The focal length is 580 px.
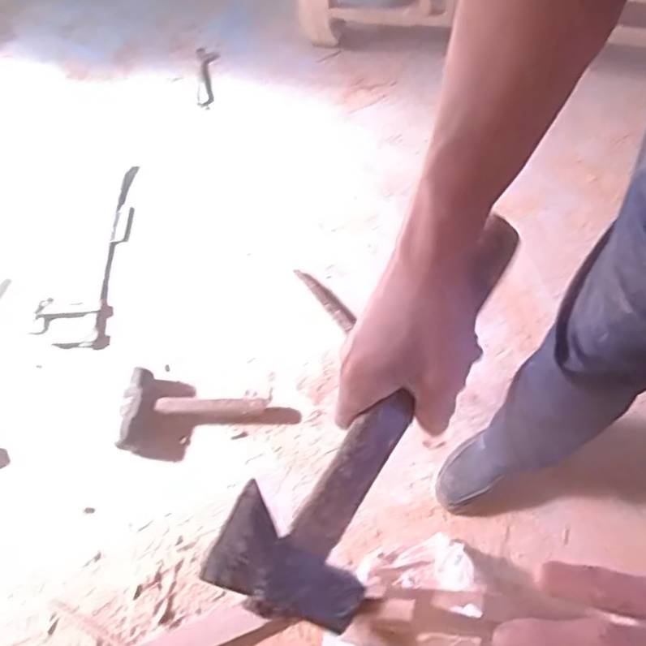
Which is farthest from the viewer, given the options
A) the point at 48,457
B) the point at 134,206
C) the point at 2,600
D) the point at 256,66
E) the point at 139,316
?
the point at 256,66

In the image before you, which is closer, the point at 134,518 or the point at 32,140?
the point at 134,518

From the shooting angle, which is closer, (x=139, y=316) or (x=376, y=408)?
(x=376, y=408)

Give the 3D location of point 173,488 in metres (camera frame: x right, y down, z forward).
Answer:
(-0.291, 0.321, 1.130)

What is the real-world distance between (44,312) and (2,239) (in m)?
0.237

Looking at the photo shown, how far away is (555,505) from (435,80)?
1262 millimetres

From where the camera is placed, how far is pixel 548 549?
1037mm

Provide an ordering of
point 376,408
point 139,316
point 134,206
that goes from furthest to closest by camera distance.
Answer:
point 134,206 → point 139,316 → point 376,408

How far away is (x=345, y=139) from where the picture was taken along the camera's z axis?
168.7 centimetres

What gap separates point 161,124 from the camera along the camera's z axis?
1677mm

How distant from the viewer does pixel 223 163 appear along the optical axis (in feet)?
5.359

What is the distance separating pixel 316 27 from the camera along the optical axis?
71.15 inches

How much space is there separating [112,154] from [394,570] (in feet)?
4.209

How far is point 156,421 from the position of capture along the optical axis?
1.159 meters

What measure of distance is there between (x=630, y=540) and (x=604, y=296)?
610 millimetres

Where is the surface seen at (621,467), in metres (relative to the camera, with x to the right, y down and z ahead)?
(0.569, 0.275, 1.110)

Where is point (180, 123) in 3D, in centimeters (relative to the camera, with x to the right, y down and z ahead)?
(-41.2, -57.7, 168.4)

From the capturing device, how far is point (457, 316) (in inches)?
13.19

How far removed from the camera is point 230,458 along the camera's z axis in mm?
1161

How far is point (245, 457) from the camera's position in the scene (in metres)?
1.163

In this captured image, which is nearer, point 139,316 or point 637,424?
point 637,424

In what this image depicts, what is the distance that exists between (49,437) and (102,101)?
1017 millimetres

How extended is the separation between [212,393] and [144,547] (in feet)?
1.054
